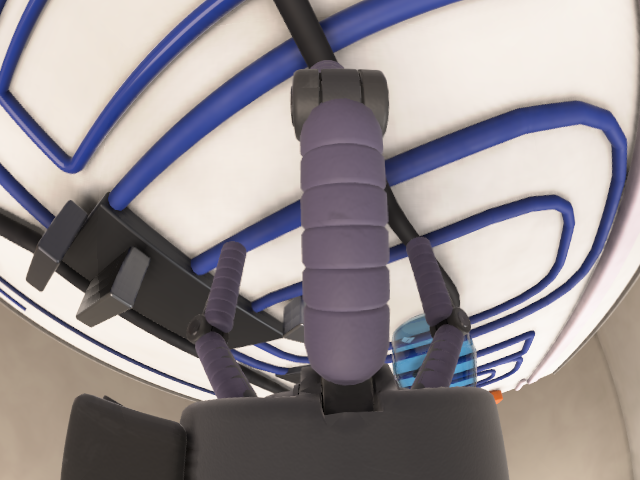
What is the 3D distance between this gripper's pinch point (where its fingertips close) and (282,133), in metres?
0.04

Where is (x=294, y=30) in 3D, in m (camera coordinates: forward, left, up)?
(0.086, 0.010, 0.078)

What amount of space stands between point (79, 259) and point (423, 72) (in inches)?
11.47

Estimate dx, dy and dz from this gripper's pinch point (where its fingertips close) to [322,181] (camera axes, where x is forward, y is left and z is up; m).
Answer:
(-0.090, 0.003, -0.009)

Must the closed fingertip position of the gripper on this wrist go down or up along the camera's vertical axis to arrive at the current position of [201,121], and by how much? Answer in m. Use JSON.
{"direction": "up", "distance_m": 0.040}

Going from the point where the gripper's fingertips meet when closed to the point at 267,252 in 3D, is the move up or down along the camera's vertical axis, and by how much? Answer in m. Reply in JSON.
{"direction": "down", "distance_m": 0.026}

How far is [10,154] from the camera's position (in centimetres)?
11.9

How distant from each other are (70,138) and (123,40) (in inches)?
3.11

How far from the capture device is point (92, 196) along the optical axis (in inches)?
6.27

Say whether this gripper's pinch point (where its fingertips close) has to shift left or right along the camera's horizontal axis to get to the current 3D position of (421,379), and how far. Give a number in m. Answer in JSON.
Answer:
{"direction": "right", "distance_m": 0.033}

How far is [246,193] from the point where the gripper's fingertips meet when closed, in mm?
61

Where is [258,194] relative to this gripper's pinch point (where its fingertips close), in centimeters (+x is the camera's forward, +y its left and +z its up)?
(3.8, 4.1, 1.1)

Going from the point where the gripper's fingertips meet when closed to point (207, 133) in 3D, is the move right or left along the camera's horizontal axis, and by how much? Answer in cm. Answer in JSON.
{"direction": "left", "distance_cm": 6.1}

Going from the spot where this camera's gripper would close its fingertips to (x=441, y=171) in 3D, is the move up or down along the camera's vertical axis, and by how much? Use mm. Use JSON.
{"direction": "up", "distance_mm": 24}

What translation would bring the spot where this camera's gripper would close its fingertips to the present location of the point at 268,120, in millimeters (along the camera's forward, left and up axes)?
(3, 29, 43)

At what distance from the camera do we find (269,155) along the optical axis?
0.15 m

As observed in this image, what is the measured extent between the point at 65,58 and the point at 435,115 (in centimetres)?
20.8

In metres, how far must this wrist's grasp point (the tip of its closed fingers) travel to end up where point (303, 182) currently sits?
0.09

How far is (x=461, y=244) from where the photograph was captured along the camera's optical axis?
0.20 metres

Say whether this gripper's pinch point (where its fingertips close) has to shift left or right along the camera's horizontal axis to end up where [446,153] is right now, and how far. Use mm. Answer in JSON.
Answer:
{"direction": "right", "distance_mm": 64}
